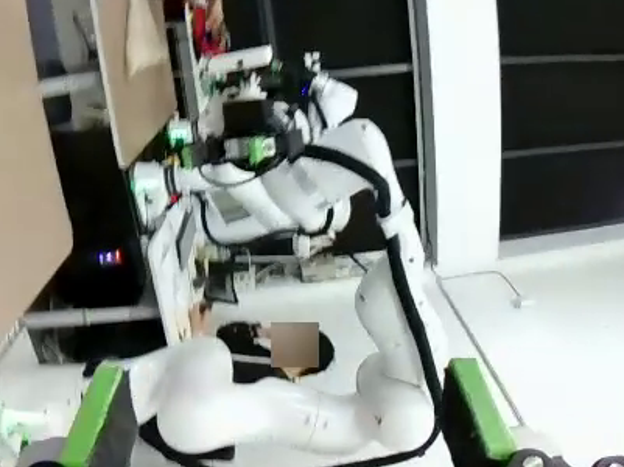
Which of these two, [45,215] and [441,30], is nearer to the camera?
[45,215]

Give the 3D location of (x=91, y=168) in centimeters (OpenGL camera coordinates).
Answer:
(-75.6, 21.9, -181.9)

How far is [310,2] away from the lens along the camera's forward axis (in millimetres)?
4528

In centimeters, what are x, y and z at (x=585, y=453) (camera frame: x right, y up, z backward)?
(161.5, -129.7, -287.3)

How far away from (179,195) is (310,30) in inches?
124.85

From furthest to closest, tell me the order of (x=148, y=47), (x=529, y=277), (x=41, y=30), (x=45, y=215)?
(x=529, y=277) → (x=41, y=30) → (x=148, y=47) → (x=45, y=215)

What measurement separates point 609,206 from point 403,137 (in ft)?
7.67

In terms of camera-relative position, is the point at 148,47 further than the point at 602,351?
No

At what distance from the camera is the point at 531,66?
4.70 metres

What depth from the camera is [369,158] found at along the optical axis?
746 millimetres

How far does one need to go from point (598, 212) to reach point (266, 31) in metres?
3.73

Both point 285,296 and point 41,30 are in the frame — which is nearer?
point 41,30

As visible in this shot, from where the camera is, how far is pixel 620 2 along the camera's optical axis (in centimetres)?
447.7

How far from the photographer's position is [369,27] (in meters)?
4.65

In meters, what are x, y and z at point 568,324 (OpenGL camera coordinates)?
(2.007, -0.717, -4.058)

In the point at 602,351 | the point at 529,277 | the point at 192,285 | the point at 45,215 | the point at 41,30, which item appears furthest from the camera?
the point at 529,277

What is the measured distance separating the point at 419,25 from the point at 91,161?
3536 millimetres

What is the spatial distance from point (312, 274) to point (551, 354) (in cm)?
219.3

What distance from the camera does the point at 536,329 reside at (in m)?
4.08

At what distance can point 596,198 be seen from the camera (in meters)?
5.23

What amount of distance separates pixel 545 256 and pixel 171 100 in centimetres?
398.6

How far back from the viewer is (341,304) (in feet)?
15.20

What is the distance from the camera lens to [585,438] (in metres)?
2.99
